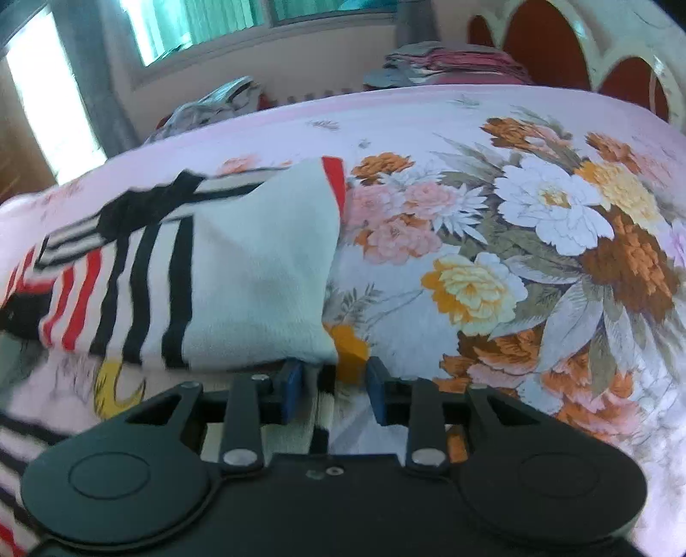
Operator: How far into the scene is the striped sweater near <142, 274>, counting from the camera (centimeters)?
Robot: 22.0
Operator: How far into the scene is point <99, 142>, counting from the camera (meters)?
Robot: 1.389
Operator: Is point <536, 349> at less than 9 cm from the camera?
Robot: No
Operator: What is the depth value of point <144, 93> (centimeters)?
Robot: 134.8
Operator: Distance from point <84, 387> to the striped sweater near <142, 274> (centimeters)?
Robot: 10.1
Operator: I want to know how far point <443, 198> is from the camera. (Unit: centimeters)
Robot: 24.7
